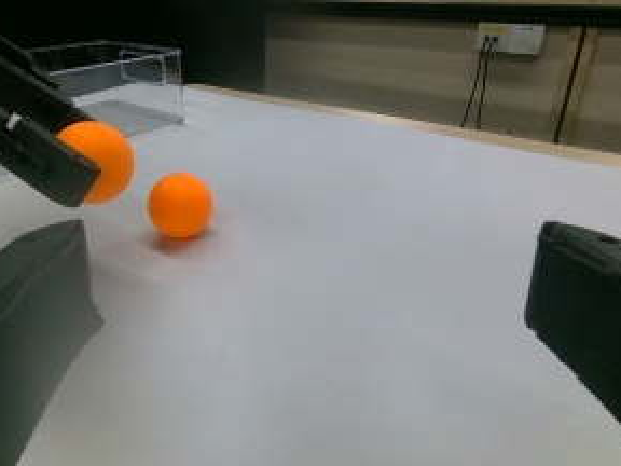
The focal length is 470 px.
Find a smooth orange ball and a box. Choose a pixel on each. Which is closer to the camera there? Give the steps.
Smooth orange ball: pixel (180, 201), depth ≈ 27.4 cm
Box: pixel (121, 78), depth ≈ 43.9 cm
Comparison: 27.4 < 43.9
Closer to the camera: smooth orange ball
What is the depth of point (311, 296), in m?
0.240
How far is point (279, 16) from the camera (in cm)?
187.2
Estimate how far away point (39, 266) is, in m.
0.074
